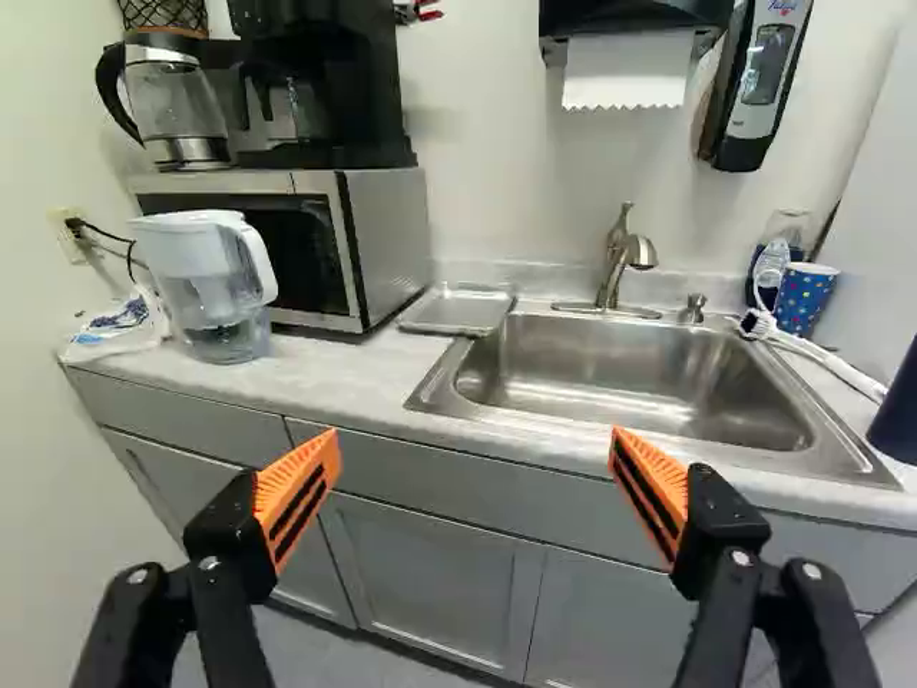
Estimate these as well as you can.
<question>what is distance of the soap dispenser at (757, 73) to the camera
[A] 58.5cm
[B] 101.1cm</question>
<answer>A</answer>
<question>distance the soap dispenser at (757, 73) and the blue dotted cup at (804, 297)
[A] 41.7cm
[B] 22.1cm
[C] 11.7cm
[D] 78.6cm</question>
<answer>A</answer>
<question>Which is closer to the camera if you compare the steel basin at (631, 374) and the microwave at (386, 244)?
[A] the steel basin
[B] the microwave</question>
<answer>B</answer>
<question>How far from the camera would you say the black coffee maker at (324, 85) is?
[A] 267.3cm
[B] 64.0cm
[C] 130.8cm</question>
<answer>B</answer>
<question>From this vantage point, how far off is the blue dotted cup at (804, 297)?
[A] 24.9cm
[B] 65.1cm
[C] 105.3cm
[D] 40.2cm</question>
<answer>B</answer>
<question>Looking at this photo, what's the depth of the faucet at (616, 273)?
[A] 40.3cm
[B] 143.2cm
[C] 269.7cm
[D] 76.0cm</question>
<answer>D</answer>
